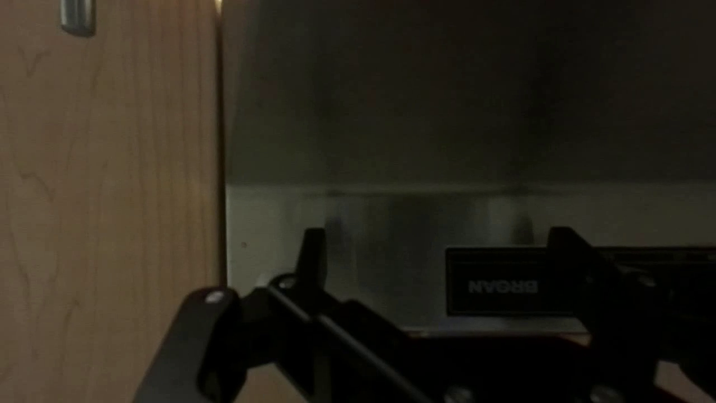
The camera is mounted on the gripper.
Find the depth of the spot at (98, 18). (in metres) Looking through the camera, the spot at (98, 18) is about 0.184 m away.
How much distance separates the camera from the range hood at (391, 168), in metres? Seen from the camera, the range hood at (391, 168) lies at a depth of 0.167 m.
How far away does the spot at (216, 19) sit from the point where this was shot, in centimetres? From the lens, the spot at (216, 19) is about 18.4 cm away.
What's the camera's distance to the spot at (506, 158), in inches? Relative to the camera, the spot at (506, 158) sits at a depth of 6.3 in.
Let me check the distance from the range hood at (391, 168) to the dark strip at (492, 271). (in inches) Measured in 3D, the distance from the range hood at (391, 168) to the dark strip at (492, 271) is 2.4 in.
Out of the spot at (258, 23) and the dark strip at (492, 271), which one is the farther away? From the camera's viewpoint, the farther of the spot at (258, 23) and the dark strip at (492, 271) is the dark strip at (492, 271).
